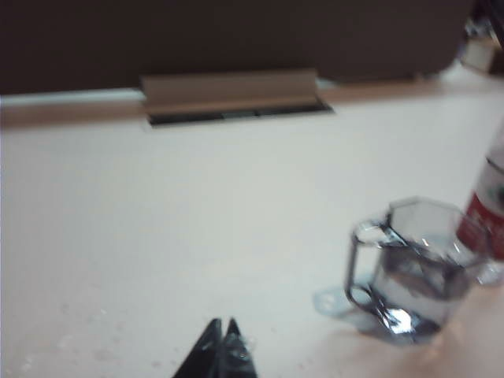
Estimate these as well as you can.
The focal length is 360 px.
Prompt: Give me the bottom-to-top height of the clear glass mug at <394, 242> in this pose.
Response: It's 10.4 cm tall.

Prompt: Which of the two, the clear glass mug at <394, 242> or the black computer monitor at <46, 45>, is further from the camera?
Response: The black computer monitor.

